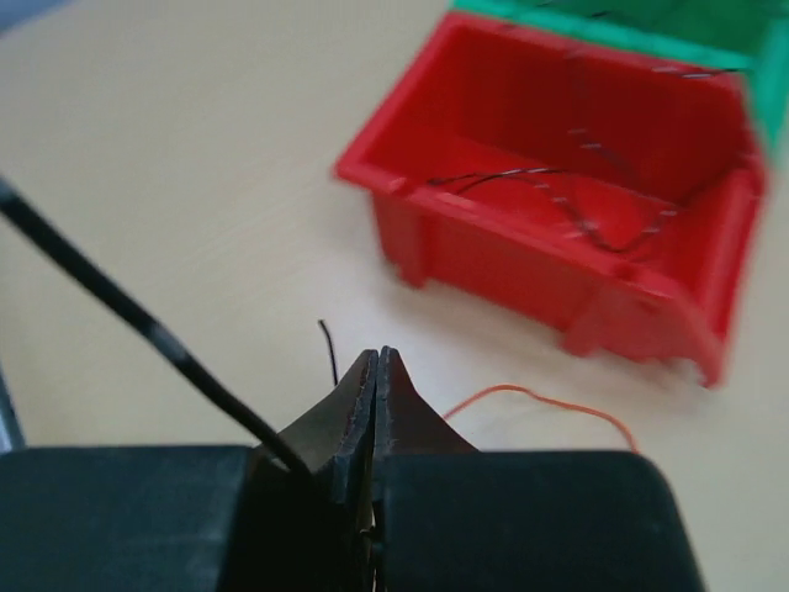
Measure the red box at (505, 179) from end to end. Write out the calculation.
Actual size ≈ 18.6 cm
Edge pixels: (351, 144), (749, 236)
Size in pixels = √((749 − 351)² + (236 − 144)²) = 408 px
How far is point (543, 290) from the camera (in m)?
0.217
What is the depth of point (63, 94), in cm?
36.5
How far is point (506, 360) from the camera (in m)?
0.242
